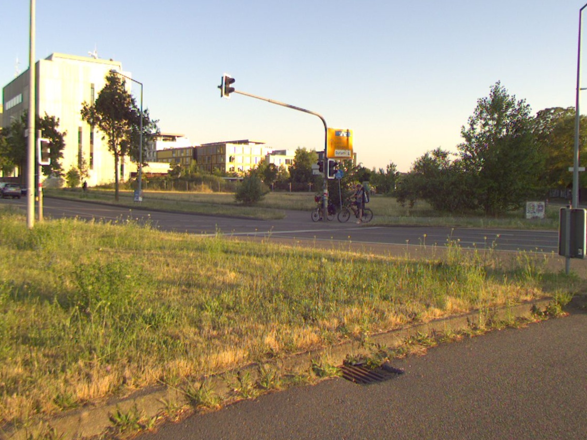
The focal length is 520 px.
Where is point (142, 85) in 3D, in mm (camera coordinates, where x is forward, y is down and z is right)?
(40456, -10392, -12186)

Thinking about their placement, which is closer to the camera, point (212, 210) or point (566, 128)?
point (212, 210)

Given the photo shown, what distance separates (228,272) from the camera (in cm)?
774

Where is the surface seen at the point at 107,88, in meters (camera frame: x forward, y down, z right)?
(43.85, -11.05, -16.33)

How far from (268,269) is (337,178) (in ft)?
86.0

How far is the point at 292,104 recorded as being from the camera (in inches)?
961

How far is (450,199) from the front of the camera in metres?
32.6

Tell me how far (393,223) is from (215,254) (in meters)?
15.9

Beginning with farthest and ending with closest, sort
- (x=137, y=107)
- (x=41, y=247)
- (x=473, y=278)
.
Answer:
(x=137, y=107), (x=41, y=247), (x=473, y=278)

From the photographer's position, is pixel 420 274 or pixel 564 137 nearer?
pixel 420 274

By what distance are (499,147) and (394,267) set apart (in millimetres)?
24966

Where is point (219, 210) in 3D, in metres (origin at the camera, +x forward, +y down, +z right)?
(31.23, -0.56, -4.57)

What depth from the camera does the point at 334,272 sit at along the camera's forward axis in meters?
7.89

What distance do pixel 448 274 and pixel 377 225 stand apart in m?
15.4

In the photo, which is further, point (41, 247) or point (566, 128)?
point (566, 128)

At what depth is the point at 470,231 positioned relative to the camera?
803 inches

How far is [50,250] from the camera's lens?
31.1 ft

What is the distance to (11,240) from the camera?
1093 centimetres

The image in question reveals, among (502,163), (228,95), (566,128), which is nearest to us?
(228,95)

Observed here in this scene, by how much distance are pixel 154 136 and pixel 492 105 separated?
26.1m

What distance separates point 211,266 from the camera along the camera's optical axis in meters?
8.28

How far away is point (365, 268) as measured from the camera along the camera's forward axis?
8021mm

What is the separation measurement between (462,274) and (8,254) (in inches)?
301
